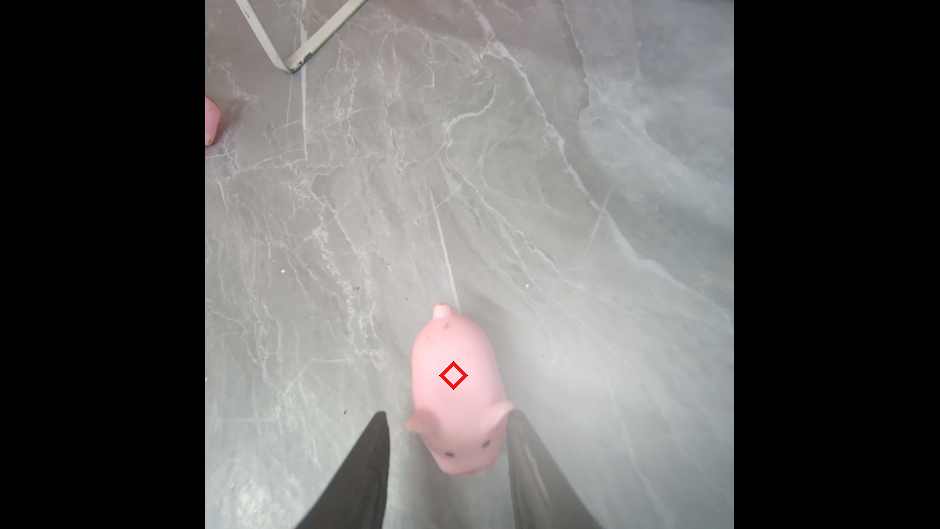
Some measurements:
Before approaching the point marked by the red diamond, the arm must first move 0.3 centimetres to the right and 1.6 centimetres up.
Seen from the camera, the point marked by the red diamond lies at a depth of 9.1 centimetres.
